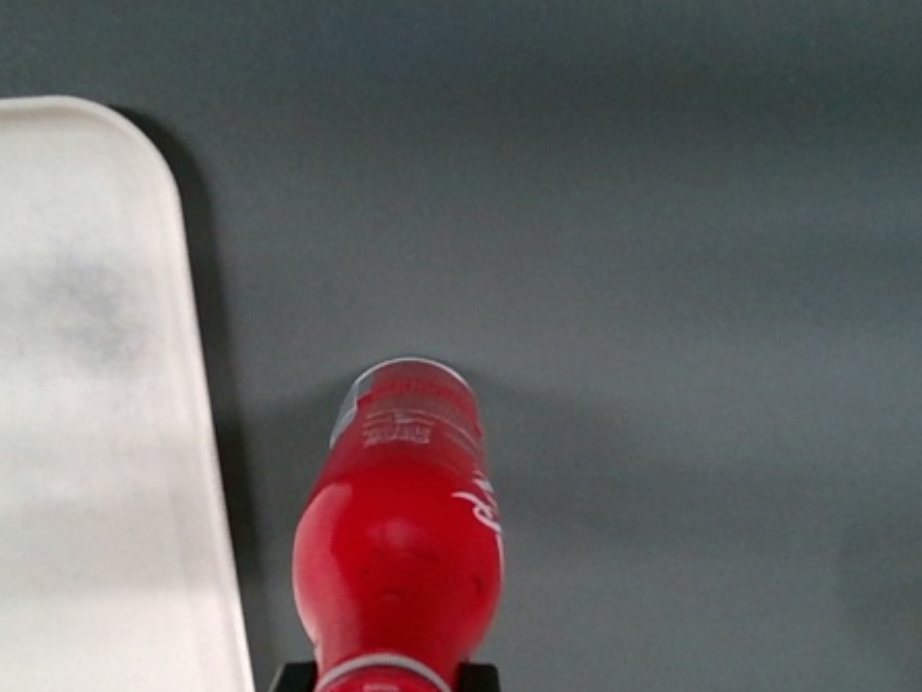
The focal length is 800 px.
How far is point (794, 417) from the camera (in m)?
0.299
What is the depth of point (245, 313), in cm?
27.8
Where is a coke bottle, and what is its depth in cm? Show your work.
Pixel: (400, 562)
Edges: (299, 615), (494, 615)
Apparent size = 494 - 299 = 195 px
True size: about 4.1 cm
Depth = focal length * true size / apparent size = 800 * 4.1 / 195 = 16.8 cm
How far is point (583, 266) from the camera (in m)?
0.277
